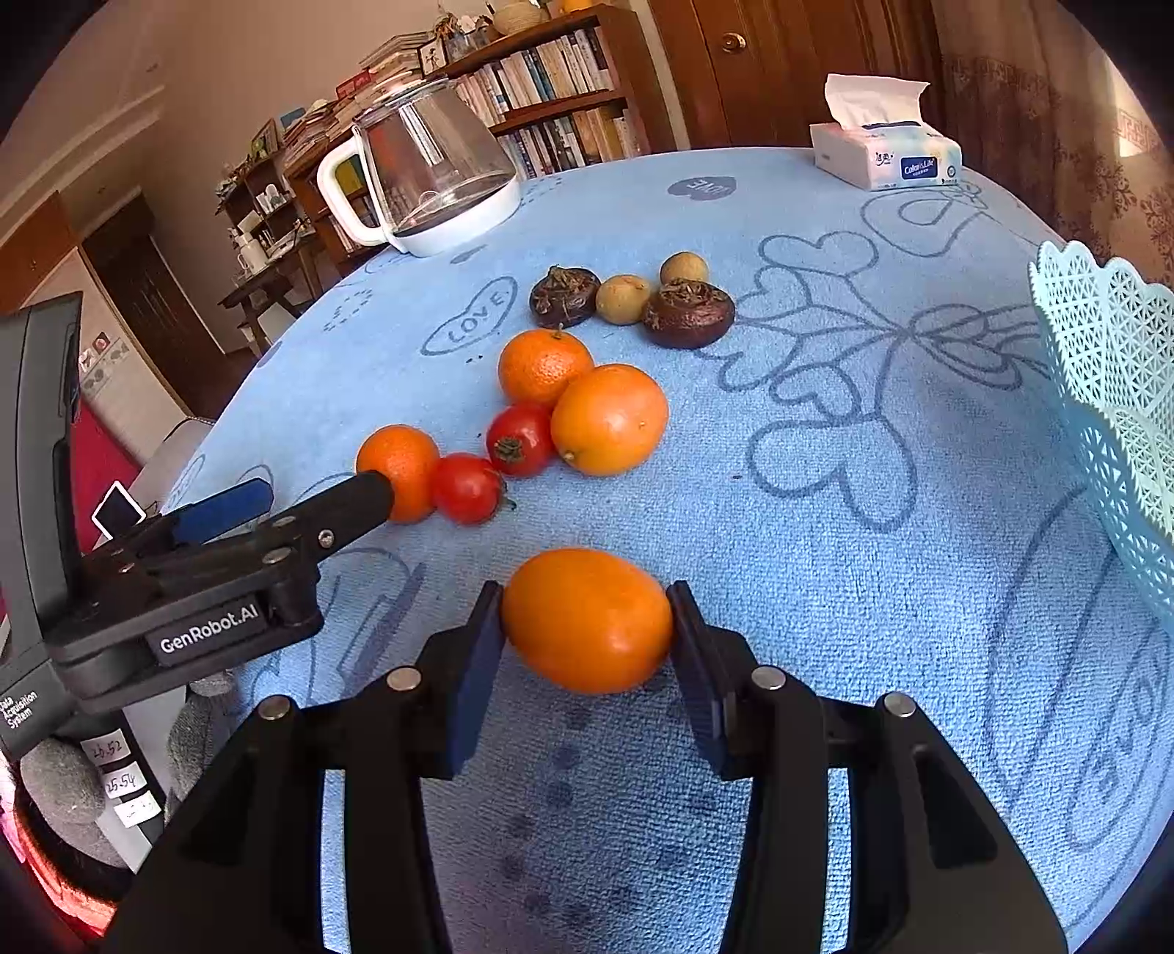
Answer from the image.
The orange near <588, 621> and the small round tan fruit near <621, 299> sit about 16.3 centimeters from each other.
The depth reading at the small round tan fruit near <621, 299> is 20.7 centimeters.
